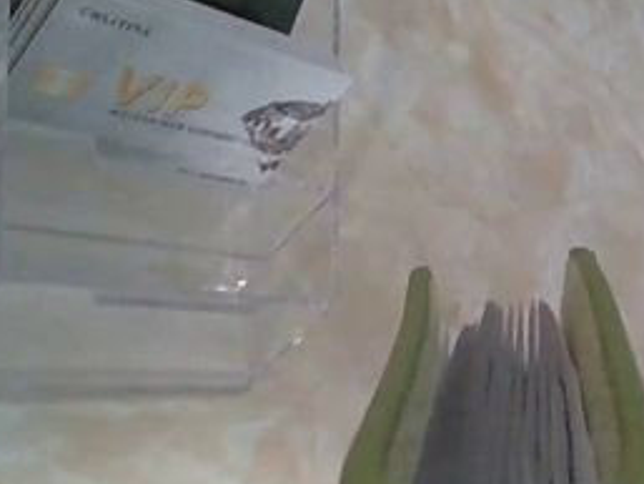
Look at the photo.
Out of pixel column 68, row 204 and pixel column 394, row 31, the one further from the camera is pixel column 394, row 31.
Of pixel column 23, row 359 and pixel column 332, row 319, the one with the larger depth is pixel column 332, row 319.
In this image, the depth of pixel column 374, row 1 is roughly 16.8 inches.
